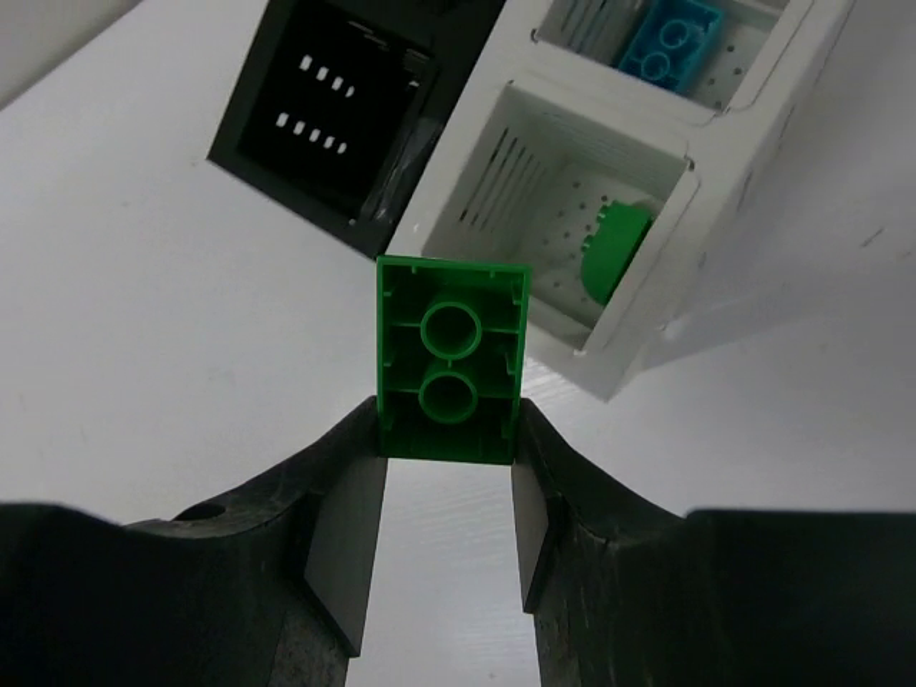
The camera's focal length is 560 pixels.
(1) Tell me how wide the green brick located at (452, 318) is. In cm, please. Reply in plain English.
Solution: It measures about 3.0cm.
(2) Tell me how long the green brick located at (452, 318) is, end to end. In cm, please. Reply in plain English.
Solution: Roughly 4.6cm.
